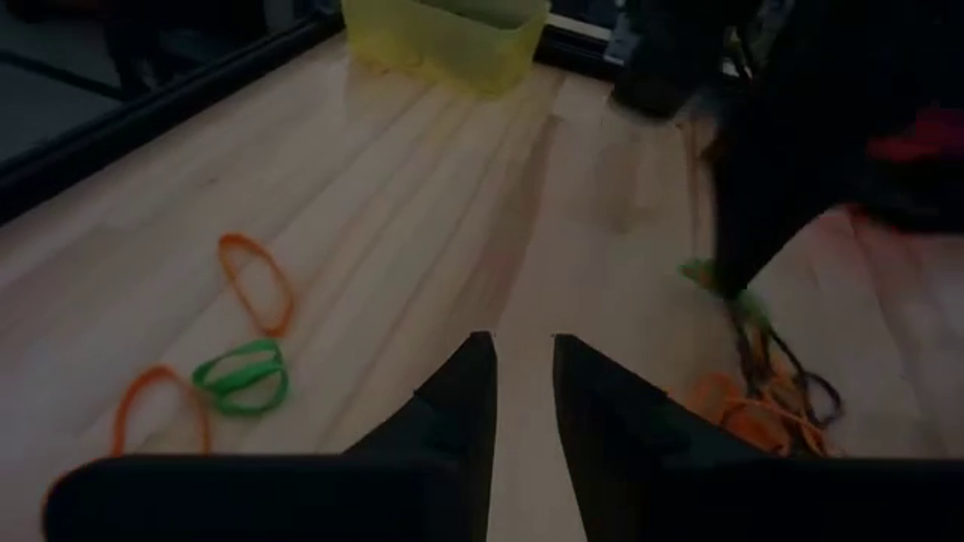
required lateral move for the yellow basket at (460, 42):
left
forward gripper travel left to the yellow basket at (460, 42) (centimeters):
38.8
